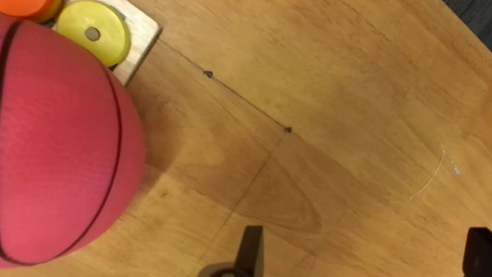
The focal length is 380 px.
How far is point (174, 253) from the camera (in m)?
0.288
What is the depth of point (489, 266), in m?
0.143
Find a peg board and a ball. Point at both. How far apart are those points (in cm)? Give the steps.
Peg board: pixel (145, 29), depth ≈ 22.8 cm
Ball: pixel (55, 148), depth ≈ 15.2 cm
Gap across the image ≈ 8.0 cm
Depth gap = 22.8 − 15.2 = 7.6 cm
Straight-line distance = √(gap across the image² + depth gap²) = √(8.0² + 7.6²) = 11.0 cm
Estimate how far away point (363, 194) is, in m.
0.312
